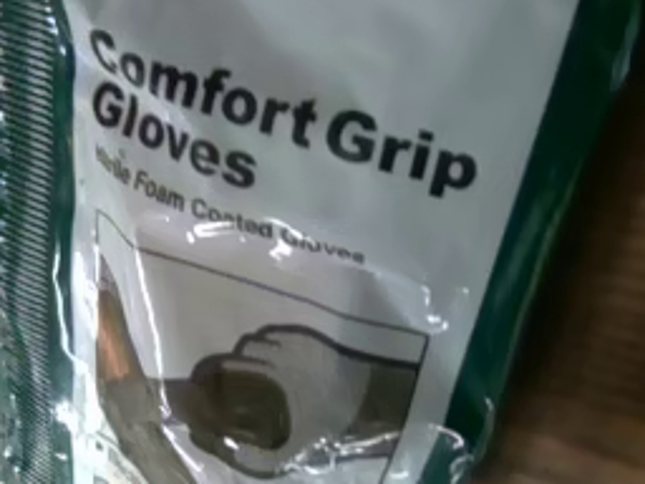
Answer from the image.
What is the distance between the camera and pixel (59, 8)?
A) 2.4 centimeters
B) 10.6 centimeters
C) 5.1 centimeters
B
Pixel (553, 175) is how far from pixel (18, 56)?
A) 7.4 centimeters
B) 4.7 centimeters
A
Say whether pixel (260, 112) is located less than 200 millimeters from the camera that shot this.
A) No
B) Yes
B
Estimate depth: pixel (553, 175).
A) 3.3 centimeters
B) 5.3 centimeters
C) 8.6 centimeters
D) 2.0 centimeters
C
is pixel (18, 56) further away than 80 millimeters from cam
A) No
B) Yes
B
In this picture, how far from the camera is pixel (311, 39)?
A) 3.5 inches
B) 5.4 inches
A
